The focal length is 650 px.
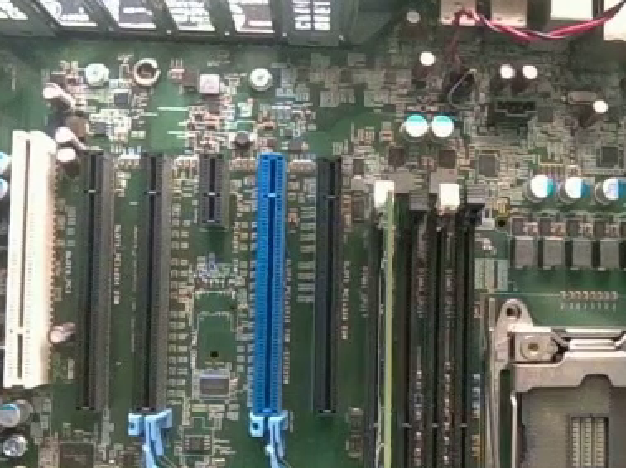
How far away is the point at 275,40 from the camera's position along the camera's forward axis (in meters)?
0.242

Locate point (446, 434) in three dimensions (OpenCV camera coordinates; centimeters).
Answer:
(4.8, 7.2, 22.6)

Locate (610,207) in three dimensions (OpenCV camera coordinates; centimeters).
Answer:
(11.1, -1.0, 23.8)

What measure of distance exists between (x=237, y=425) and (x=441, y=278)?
90mm

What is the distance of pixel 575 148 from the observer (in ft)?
0.790

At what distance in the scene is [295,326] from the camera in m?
0.234

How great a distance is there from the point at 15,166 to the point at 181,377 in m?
0.091

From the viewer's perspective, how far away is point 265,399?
0.224 metres

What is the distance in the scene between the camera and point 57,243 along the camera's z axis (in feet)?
0.778

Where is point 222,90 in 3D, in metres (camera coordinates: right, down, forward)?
(-0.032, -0.052, 0.244)

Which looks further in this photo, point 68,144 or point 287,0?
point 68,144

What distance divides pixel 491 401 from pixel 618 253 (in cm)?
7.1

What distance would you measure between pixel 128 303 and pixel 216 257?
3.5 centimetres

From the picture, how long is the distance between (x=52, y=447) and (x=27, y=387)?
0.026 metres

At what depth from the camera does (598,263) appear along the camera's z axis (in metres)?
0.230

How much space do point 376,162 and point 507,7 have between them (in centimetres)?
7.0

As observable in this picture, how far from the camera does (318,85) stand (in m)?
0.244

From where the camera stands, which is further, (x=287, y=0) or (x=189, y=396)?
(x=189, y=396)

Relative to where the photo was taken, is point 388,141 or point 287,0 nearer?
point 287,0

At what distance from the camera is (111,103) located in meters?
0.244

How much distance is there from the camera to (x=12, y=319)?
22.1 cm
